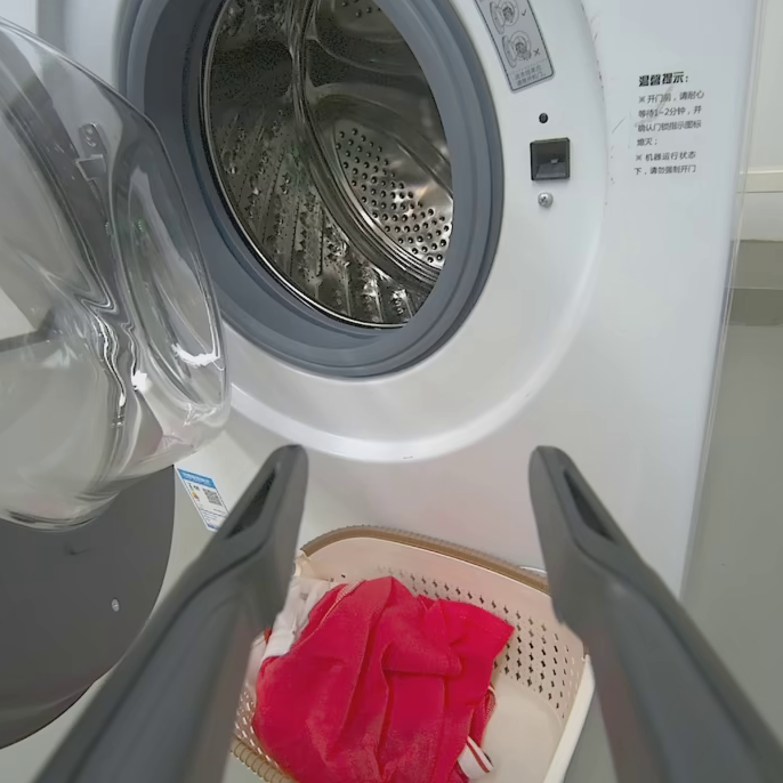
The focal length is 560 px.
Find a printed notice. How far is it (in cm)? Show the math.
Location: (671, 102)
Edges: (634, 121), (702, 127)
Apparent size = √((702 − 634)² + (127 − 121)²) = 68 px
Physical size ≈ 3.2 cm
Depth = focal length × physical size / apparent size = 560 × 3.2 / 68 = 26.4 cm
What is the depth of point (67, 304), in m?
0.279
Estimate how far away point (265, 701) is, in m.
0.442
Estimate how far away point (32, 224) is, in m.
0.269
